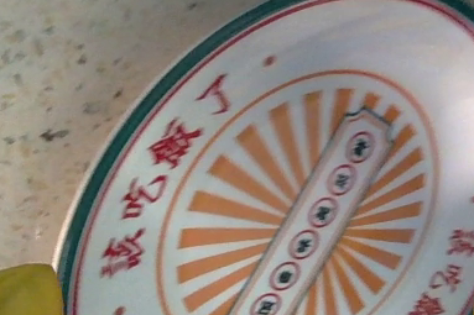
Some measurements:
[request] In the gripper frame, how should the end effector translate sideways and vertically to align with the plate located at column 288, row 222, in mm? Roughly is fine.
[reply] Right by 7 mm, down by 31 mm
